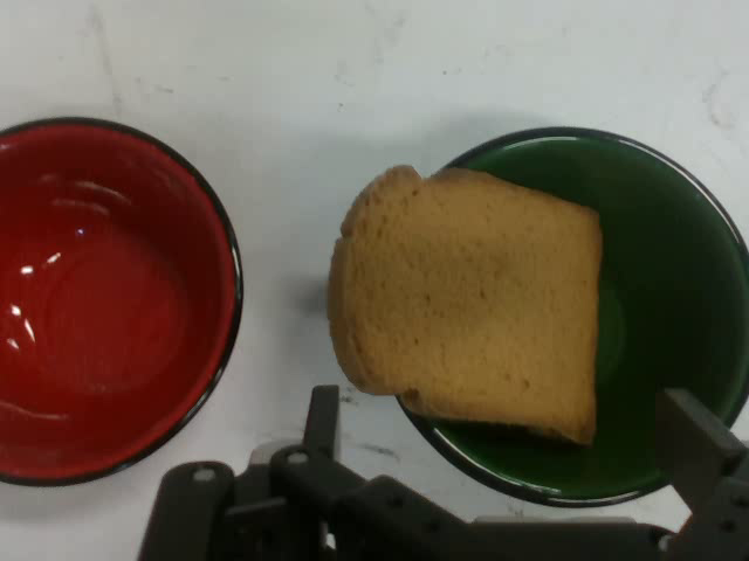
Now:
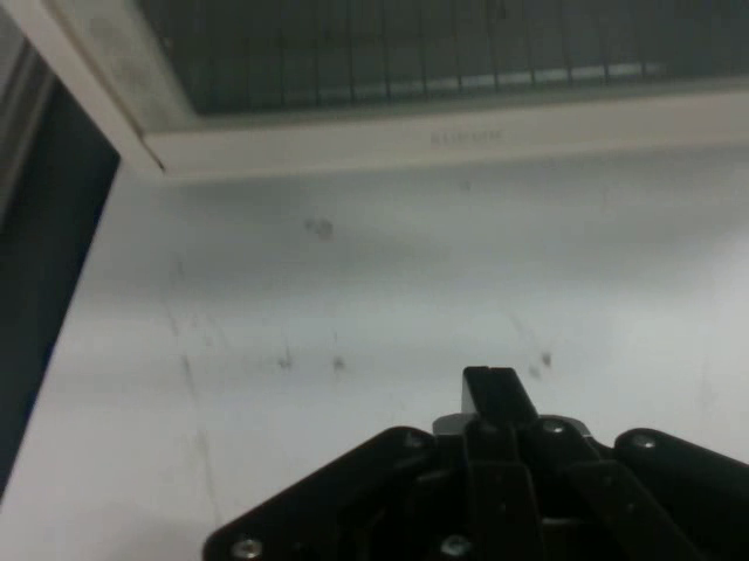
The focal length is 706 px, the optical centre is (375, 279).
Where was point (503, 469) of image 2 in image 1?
on the gripper
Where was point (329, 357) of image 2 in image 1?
out of view
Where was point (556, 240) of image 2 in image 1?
out of view
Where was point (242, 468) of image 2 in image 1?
[141, 44]
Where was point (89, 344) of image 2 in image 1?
out of view
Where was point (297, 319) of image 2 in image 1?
out of view
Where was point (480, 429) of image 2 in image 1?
on the gripper
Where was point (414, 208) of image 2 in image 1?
out of view
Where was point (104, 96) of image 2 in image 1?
out of view
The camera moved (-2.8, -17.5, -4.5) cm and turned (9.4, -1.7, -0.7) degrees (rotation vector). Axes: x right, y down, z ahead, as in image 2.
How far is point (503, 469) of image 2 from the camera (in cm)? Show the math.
Match in image 1: it moves with the camera, so can't triangulate
Depth ≈ 11.6 cm
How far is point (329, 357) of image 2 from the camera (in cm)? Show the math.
Match in image 1: out of view, so can't triangulate
Depth ≈ 44.8 cm
